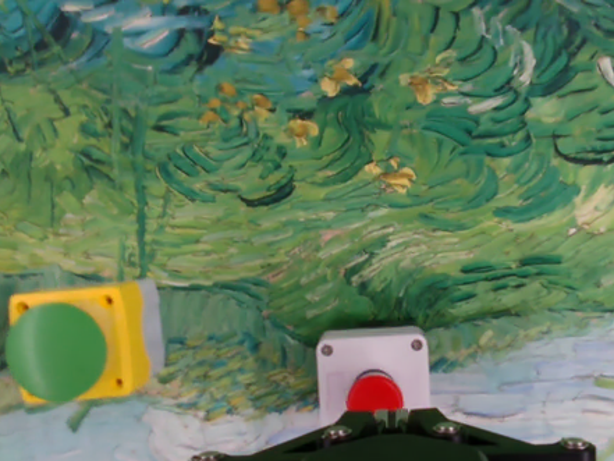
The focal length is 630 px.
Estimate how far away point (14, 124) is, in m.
0.455
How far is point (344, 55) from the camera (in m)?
0.459
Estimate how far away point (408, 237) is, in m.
0.471
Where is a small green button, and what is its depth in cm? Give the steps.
Position in the image: (54, 346)
Endpoints: (21, 316), (91, 386)
Span in pixels = sqrt((91 - 21)**2 + (386 - 316)**2) = 99 px
Physical span ~ 5.9 cm
Distance from the camera = focal length * physical span / span in pixels = 630 * 5.9 / 99 = 37.5 cm
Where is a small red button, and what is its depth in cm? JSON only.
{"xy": [373, 396], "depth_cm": 35.7}
